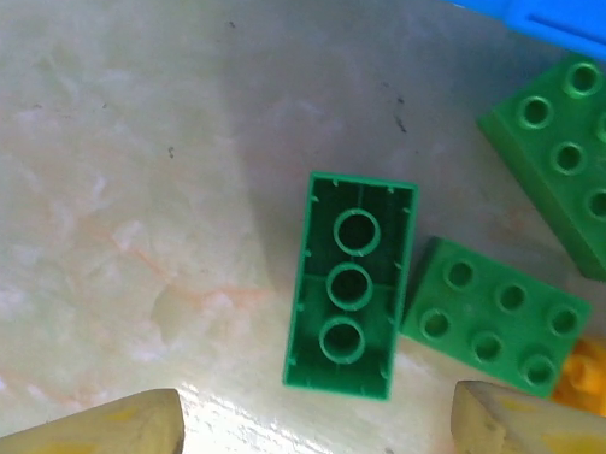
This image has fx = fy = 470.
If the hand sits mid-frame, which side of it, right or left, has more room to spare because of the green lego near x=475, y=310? Left
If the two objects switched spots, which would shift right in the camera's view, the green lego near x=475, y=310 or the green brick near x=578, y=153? The green lego
